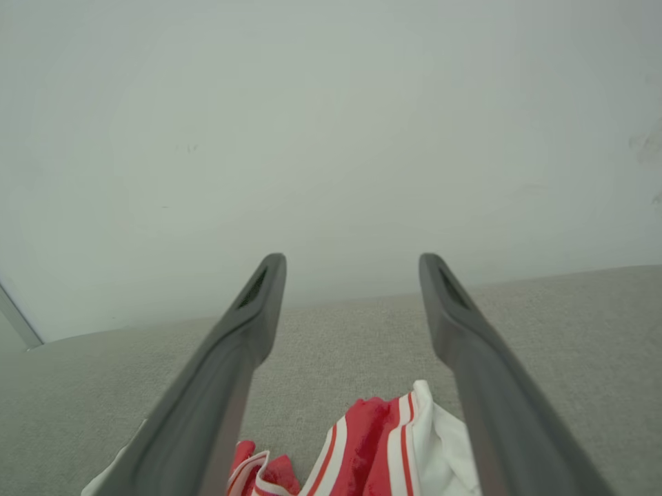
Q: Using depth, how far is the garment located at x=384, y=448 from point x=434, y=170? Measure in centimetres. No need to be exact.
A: 43 centimetres
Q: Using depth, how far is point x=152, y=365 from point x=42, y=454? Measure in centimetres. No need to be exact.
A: 13 centimetres
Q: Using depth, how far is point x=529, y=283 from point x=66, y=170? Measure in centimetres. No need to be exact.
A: 84 centimetres
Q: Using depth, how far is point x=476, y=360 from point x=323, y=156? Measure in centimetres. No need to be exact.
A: 53 centimetres
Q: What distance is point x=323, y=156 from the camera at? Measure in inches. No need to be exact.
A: Maybe 22 inches.
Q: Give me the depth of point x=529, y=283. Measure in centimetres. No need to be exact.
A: 42 centimetres.
